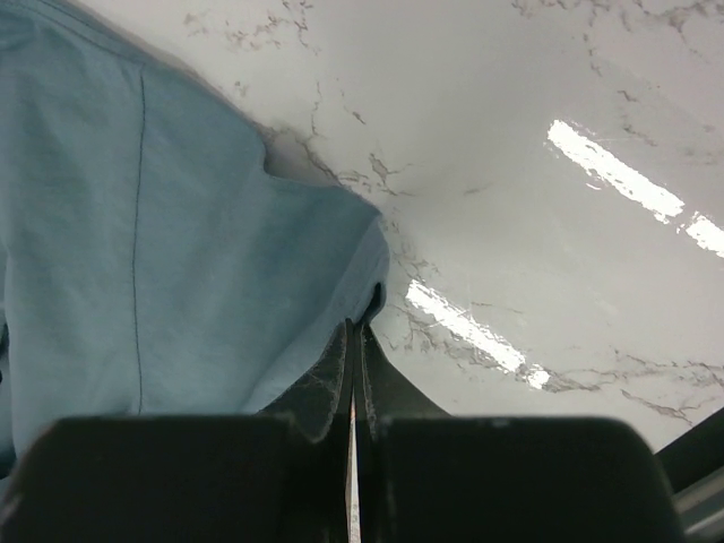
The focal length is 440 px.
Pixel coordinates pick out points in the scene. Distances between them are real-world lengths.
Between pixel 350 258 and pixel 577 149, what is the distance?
10.1 centimetres

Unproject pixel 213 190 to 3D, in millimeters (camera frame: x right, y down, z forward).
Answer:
(-69, -39, 208)

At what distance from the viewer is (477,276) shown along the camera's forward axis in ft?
0.62

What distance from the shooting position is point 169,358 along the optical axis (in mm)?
253

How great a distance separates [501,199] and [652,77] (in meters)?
0.06

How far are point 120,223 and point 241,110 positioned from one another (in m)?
0.09

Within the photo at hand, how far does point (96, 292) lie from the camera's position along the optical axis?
0.25m

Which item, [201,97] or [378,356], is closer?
[378,356]

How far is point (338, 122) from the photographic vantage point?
183 millimetres

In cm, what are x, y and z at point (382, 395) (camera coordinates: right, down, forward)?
(0.4, 2.4, 8.7)

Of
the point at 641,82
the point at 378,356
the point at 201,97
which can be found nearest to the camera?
the point at 378,356

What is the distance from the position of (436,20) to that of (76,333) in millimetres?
254

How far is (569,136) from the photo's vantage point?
16.0 centimetres

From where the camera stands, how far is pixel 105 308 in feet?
0.82

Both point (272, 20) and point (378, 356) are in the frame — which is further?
point (272, 20)

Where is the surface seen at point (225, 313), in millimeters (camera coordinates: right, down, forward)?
(-70, 22, 231)

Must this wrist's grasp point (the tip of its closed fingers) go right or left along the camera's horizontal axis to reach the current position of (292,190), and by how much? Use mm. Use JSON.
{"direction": "left", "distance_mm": 28}

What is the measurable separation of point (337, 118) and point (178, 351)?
6.22 inches

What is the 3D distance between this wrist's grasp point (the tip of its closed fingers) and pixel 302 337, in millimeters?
85

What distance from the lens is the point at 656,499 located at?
0.099 feet

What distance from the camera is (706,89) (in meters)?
0.14

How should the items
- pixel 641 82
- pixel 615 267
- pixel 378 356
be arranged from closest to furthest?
pixel 378 356
pixel 641 82
pixel 615 267

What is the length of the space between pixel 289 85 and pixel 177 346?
0.15 m

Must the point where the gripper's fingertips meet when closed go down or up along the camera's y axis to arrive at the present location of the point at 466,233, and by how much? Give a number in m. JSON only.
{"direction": "up", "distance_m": 0.037}

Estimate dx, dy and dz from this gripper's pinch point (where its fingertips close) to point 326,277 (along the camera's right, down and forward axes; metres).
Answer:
(-0.014, -0.018, 0.061)

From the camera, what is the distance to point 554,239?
0.17 m
